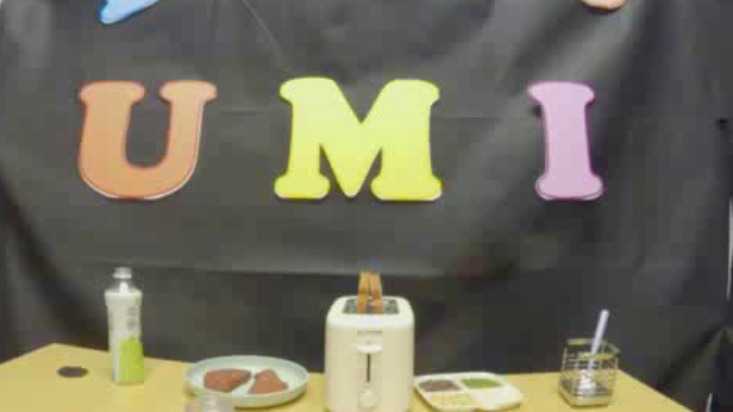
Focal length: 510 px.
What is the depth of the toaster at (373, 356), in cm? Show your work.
Physical span ≈ 11.5 cm
Endpoints: (326, 356), (412, 356)
Apparent span = 412 - 326 = 86 px
Depth = focal length * physical span / apparent span = 510 * 11.5 / 86 = 68.2 cm
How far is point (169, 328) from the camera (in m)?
0.93
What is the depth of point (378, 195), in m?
0.96
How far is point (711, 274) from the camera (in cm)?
92.0
